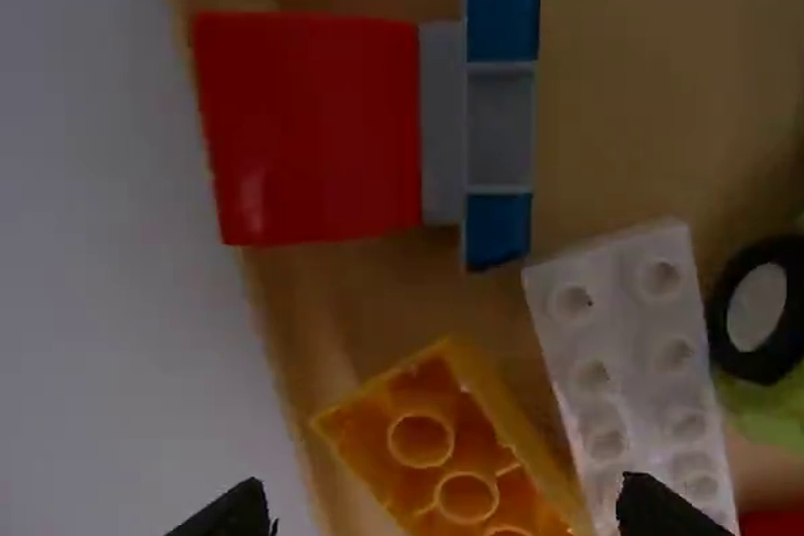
Suppose a calibration error shifted a marker from the white studded brick near (635, 357) to the orange-yellow brick near (446, 489). In which direction is the shift, right or left?

Left

If this photo were rotated 90 degrees counterclockwise, would the white studded brick near (635, 357) end up above or below the orange-yellow brick near (446, 489)?

Above

With scissors working up from the picture's bottom, which of the orange-yellow brick near (446, 489) or the white studded brick near (635, 357) do they reach first?

The orange-yellow brick

